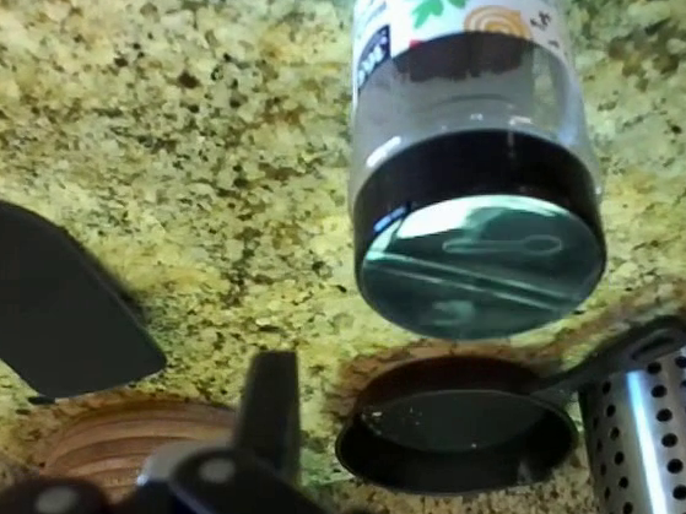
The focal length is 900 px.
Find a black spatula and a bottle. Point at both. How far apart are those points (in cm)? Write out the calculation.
Black spatula: at (26, 288), depth ≈ 47.5 cm
Bottle: at (474, 166), depth ≈ 21.4 cm
Difference across the image ≈ 21.0 cm
Depth difference = 47.5 − 21.4 = 26.1 cm
Straight-line distance = √(difference across the image² + depth difference²) = √(21.0² + 26.1²) = 33.5 cm
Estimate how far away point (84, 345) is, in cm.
50.5
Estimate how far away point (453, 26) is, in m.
0.239
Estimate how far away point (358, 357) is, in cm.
56.1
